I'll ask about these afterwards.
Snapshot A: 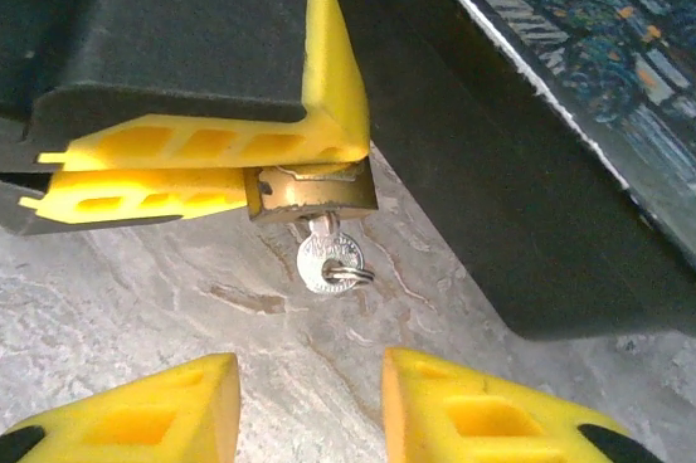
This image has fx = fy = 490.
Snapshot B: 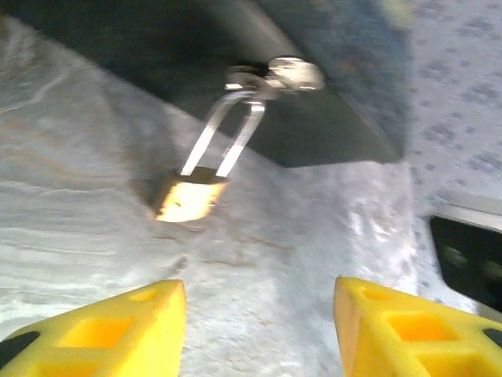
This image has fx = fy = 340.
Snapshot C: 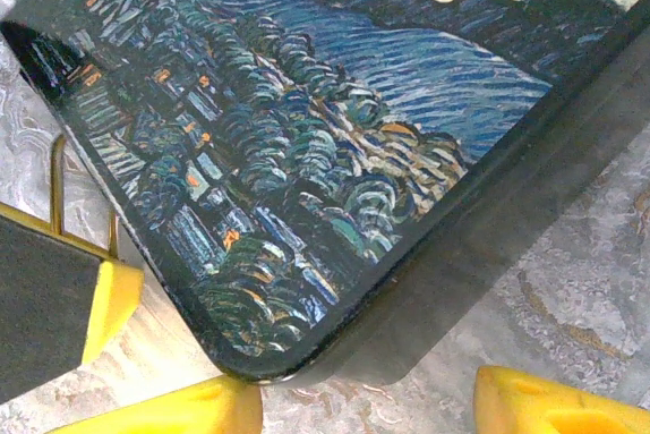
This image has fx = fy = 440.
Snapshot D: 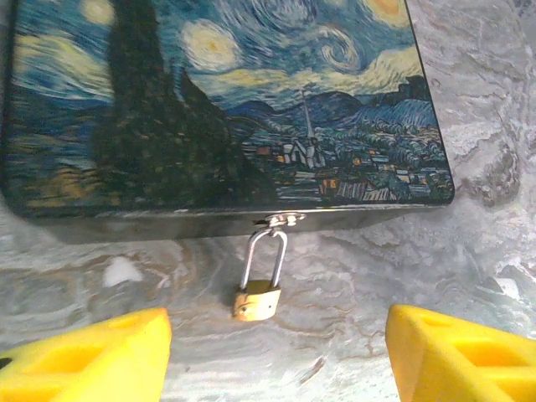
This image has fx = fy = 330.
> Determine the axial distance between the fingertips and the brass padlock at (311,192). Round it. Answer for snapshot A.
2 centimetres
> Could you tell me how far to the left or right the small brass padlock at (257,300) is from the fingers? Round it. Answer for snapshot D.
Left 1 centimetre
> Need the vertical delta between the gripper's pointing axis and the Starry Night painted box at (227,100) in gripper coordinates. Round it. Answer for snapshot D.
Up 5 centimetres
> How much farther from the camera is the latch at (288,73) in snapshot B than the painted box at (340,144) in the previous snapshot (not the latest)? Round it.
4 centimetres
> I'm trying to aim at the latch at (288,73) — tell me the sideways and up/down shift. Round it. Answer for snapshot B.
Right 1 centimetre / up 5 centimetres
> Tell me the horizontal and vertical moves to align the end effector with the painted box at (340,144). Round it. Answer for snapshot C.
Left 1 centimetre / up 5 centimetres
